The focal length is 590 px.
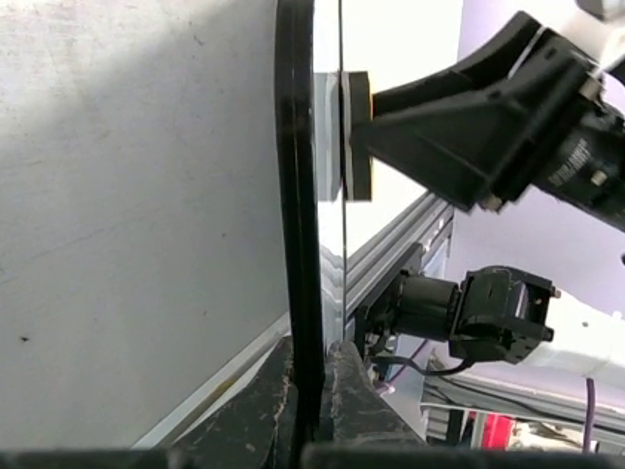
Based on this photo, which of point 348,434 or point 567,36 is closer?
point 348,434

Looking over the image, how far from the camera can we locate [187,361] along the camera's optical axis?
0.266 m

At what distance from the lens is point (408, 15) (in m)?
0.511

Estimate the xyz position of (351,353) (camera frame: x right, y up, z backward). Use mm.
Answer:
(9, -27, -128)

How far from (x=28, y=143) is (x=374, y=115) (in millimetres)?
220

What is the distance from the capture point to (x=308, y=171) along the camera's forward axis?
90 millimetres

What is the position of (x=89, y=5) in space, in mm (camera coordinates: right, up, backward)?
(-68, 70, -189)

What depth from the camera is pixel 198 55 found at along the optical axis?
0.801 ft

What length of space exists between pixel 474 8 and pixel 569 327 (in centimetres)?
43.4

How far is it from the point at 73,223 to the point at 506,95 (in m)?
0.219

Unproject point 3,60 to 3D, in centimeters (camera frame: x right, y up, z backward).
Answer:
(-8.3, 4.6, -16.4)

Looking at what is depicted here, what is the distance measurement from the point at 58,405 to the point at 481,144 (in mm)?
240

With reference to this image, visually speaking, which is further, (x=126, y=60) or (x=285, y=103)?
(x=126, y=60)

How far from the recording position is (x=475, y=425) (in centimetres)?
160.0

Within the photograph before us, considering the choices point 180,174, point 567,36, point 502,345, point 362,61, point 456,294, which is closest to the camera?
point 180,174

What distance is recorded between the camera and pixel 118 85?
0.205 meters

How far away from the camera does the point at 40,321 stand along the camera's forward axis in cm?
18.6

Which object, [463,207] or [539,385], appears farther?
[539,385]

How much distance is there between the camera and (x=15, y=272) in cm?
17.5

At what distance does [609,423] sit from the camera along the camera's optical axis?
0.809 m

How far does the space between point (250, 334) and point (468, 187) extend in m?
0.148

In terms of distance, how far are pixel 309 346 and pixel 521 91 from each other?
239mm

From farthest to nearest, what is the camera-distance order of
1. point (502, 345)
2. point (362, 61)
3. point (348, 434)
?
point (502, 345), point (362, 61), point (348, 434)
